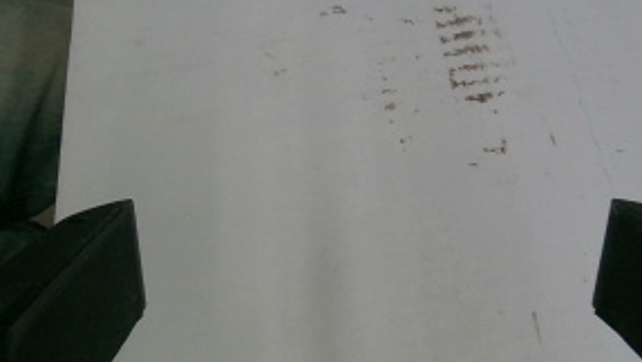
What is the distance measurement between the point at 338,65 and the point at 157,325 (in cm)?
17.5

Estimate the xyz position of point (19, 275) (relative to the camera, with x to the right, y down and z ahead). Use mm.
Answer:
(-42, 13, 67)

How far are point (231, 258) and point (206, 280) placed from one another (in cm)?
1.6

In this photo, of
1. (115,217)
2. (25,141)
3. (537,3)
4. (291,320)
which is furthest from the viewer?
(25,141)

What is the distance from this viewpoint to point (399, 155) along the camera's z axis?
271mm

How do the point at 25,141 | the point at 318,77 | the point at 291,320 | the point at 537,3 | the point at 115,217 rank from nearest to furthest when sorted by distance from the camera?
the point at 115,217 < the point at 291,320 < the point at 318,77 < the point at 537,3 < the point at 25,141

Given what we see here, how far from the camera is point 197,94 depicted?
280 millimetres

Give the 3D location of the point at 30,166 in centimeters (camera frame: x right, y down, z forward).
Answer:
(-25.6, -1.3, 42.8)

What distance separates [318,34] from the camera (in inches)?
11.76

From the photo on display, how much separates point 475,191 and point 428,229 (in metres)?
0.035

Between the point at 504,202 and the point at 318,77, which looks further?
the point at 318,77

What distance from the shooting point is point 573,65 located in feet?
0.978

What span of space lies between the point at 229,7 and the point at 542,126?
7.94 inches

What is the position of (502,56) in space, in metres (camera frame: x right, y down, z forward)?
(0.111, -0.076, 0.298)

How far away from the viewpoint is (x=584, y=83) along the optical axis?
0.294m

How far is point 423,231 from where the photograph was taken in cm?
25.6

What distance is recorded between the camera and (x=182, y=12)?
0.987 ft

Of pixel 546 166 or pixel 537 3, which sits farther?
pixel 537 3

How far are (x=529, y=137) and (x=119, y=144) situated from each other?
230 millimetres

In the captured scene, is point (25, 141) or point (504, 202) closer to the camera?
point (504, 202)

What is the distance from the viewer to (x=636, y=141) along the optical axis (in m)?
0.281

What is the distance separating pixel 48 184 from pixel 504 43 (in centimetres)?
40.0

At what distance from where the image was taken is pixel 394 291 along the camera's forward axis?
24.4 centimetres
